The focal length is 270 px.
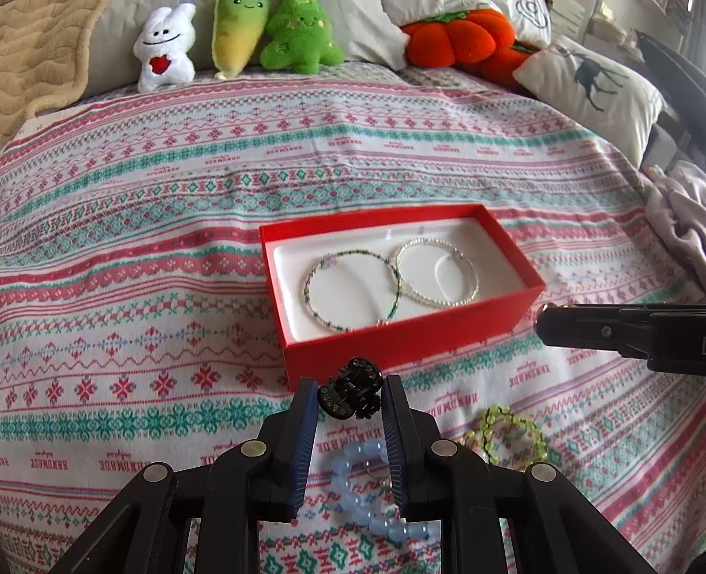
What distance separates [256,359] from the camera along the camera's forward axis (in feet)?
0.674

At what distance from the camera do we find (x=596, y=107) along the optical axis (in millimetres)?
515

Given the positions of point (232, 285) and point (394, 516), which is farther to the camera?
point (232, 285)

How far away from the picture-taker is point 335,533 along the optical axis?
0.145m

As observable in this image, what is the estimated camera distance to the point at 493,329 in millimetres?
223

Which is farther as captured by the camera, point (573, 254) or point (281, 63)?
point (281, 63)

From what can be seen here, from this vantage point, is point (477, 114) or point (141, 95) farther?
point (477, 114)

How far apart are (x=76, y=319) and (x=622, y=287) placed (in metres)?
0.557

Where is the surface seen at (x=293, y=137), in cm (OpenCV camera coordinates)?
(-7.3, -19.3, 35.6)

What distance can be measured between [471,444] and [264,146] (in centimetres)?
36.6

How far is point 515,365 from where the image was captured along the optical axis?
0.217m

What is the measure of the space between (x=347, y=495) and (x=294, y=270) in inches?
5.70

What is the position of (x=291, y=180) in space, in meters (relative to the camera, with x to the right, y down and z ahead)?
(-0.059, -0.113, 0.297)

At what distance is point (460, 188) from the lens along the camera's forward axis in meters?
0.349

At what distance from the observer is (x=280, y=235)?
8.48 inches

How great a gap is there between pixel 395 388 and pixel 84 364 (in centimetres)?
20.2

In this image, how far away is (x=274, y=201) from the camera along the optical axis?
286 millimetres

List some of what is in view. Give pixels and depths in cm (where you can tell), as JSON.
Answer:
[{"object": "green-beaded thin bracelet", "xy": [351, 289]}, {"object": "silver beaded bracelet", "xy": [437, 277]}, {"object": "bedspread", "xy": [133, 274], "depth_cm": 21.3}, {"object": "yellow-green beaded bracelet", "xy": [508, 435]}, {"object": "pale blue chunky bead bracelet", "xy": [366, 490]}]
